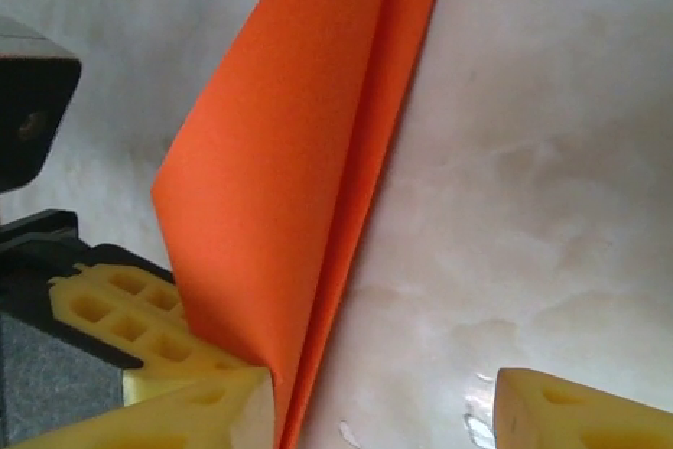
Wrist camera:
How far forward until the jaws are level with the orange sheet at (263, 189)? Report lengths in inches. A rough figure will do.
2in ahead.
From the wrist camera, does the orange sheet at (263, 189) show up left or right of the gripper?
The orange sheet at (263, 189)? left.
